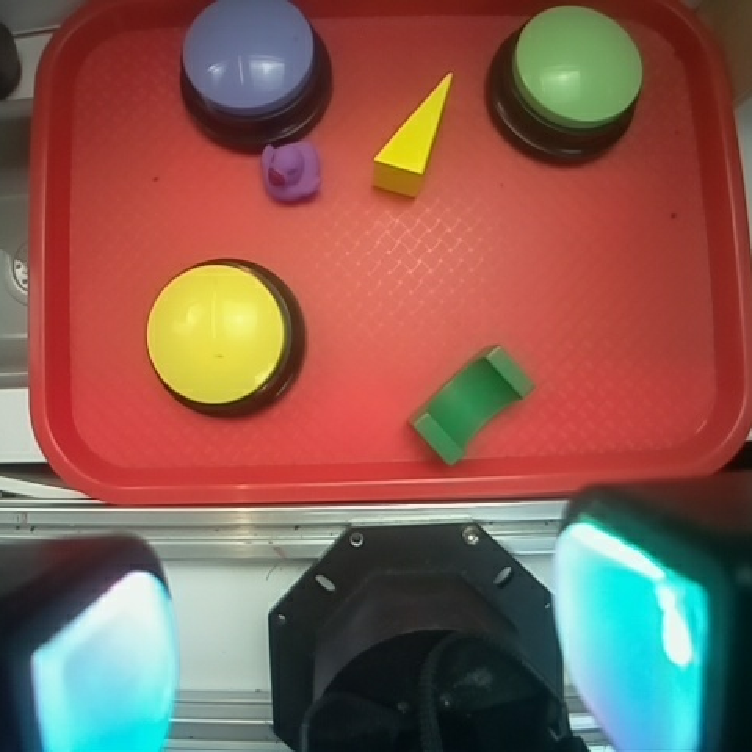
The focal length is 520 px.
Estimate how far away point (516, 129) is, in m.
0.292
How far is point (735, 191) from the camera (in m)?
0.286
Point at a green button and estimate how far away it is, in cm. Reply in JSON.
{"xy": [575, 68], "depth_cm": 26.8}
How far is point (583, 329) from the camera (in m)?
0.295
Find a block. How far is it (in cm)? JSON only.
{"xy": [467, 404], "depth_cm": 27.9}
